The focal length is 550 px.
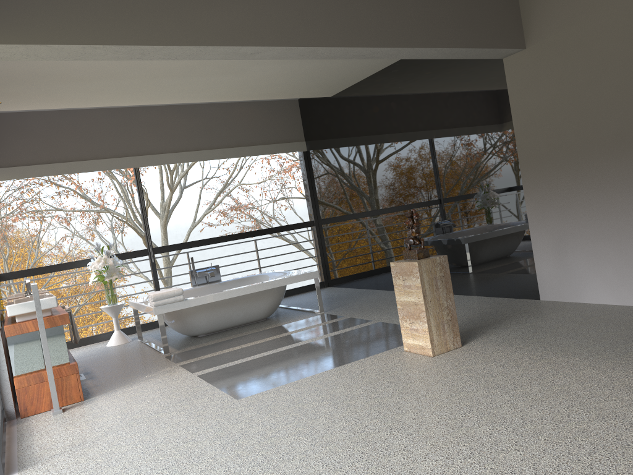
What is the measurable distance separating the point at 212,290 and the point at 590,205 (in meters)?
4.44

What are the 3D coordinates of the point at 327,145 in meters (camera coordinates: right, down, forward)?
(0.16, -1.27, 8.09)

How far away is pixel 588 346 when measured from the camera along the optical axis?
361 centimetres

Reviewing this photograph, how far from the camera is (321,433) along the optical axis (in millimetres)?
2900

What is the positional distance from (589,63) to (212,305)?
4.32 metres

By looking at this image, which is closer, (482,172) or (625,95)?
(625,95)

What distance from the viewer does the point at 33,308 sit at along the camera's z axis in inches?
167

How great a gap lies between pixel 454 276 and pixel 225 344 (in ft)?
8.67

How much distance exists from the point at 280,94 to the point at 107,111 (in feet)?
7.51

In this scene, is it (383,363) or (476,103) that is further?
(476,103)

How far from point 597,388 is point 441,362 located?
3.62ft

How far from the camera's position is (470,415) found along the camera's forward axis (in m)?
2.81

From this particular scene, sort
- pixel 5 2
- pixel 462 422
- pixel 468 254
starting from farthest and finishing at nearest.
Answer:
1. pixel 468 254
2. pixel 5 2
3. pixel 462 422

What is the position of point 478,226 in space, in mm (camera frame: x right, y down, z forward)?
(1700, -63, 5766)

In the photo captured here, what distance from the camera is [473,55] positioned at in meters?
4.84

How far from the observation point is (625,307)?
4.45 m

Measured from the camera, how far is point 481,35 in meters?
4.66

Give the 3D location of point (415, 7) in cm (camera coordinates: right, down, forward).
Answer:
(78, -177, 432)

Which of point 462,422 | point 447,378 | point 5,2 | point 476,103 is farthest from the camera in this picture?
point 476,103

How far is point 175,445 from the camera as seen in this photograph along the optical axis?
3086 mm

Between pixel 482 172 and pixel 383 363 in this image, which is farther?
pixel 482 172

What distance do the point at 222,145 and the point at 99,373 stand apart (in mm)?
3854

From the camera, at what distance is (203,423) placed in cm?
336
